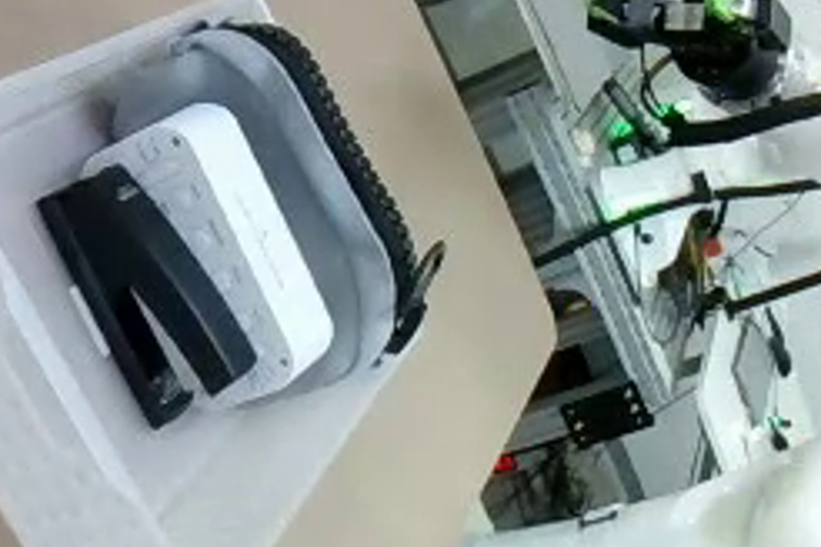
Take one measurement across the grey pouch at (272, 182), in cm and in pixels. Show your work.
Actual span ≈ 18.2 cm
Endpoints: (181, 42), (385, 355)
Apparent span = √((385 − 181)² + (355 − 42)²) = 374 px
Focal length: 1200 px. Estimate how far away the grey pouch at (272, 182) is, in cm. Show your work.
Distance from the camera = focal length × actual span ÷ apparent span = 1200 × 18.2 ÷ 374 = 58.4 cm
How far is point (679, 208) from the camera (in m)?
1.988
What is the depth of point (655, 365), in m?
2.050
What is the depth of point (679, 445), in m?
2.230
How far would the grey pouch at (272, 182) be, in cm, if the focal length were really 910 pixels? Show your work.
Distance from the camera = focal length × actual span ÷ apparent span = 910 × 18.2 ÷ 374 = 44.3 cm
